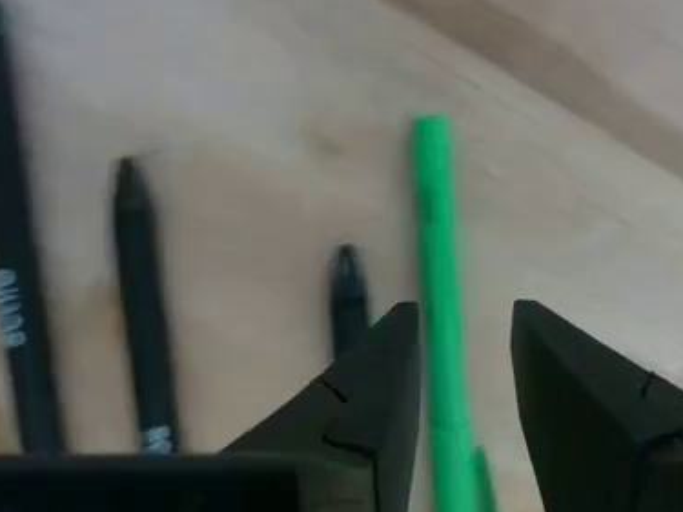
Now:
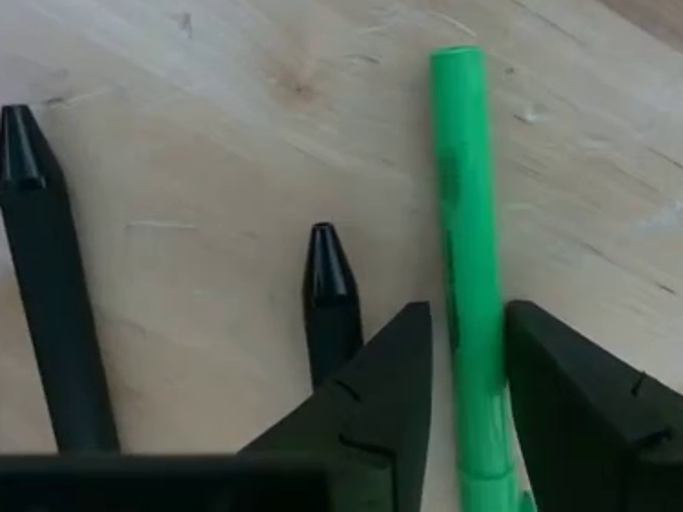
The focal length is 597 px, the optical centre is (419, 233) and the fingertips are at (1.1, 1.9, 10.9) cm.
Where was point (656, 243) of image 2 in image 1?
[580, 259]
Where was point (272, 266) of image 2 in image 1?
[303, 276]
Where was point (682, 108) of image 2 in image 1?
[598, 167]
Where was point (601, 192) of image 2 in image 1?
[541, 223]
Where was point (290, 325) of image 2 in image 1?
[318, 317]
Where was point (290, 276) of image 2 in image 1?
[318, 282]
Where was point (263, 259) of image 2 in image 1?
[296, 271]
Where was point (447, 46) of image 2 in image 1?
[428, 116]
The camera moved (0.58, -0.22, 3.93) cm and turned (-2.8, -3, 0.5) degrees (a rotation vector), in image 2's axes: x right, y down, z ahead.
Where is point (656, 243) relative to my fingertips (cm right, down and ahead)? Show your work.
In image 1: (580, 259)
Lens distortion: small
With the camera's turn undone = (580, 259) rotated by (2.8, 3, -0.5) degrees = (614, 228)
Disparity in x = 614 - 656 = -42 px
Pixels from centre = 614 - 419 = 195 px
Depth = (focal length · move right - pixels from centre · move ahead) / disparity = (597 · 0.58 - 195 · 3.93) / (-42) = (346.26 - 766.35) / (-42) = -420.09 / (-42) = 10.0 cm
Right of the camera = (x - centre x) · depth / focal length = (656 - 419) · 10.0 / 597 = 4.0 cm
Down from the camera = (y - centre y) · depth / focal length = (243 - 233) · 10.0 / 597 = 0.2 cm
From the fingertips = (right, down, depth) - fingertips = (4.0, 0.2, 10.0) - (1.1, 1.9, 10.9) = (2.9, -1.7, -0.9) cm
Is that point where the fingertips would close? no
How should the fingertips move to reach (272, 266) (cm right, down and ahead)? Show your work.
In image 1: (303, 276)
Lens distortion: small
With the camera's turn undone = (303, 276) rotated by (2.8, 3, -0.5) degrees = (336, 247)
Disparity in x = 336 - 272 = 64 px
Pixels from centre = 336 - 419 = -83 px
Depth = (focal length · move right - pixels from centre · move ahead) / disparity = (597 · 0.58 - (-83) · 3.93) / 64 = (346.26 - (-326.19)) / 64 = 672.45 / 64 = 10.5 cm
Right of the camera = (x - centre x) · depth / focal length = (272 - 419) · 10.5 / 597 = -2.6 cm
Down from the camera = (y - centre y) · depth / focal length = (266 - 233) · 10.5 / 597 = 0.6 cm
From the fingertips = (right, down, depth) - fingertips = (-2.6, 0.6, 10.5) - (1.1, 1.9, 10.9) = (-3.7, -1.3, -0.4) cm
Is that point where the fingertips would close? maybe
